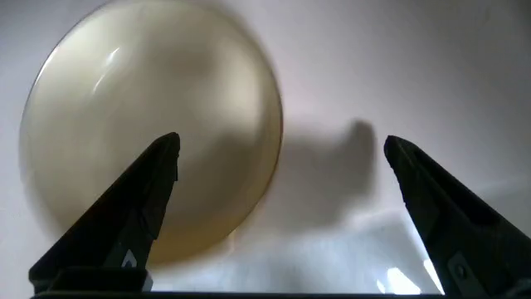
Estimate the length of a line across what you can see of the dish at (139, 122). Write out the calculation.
True size ≈ 14.3 cm
Opposite edges: (34, 85), (274, 170)
Size in pixels = √((274 - 34)² + (170 - 85)²) = 255 px
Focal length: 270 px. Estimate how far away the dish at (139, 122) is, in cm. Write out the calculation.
Distance from the camera = focal length × true size / size in pixels = 270 × 14.3 / 255 = 15.1 cm
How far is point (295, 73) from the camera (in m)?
0.146
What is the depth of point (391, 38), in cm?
13.8
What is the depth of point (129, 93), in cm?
16.3
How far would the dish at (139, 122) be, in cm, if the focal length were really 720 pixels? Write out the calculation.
Distance from the camera = focal length × true size / size in pixels = 720 × 14.3 / 255 = 40.4 cm
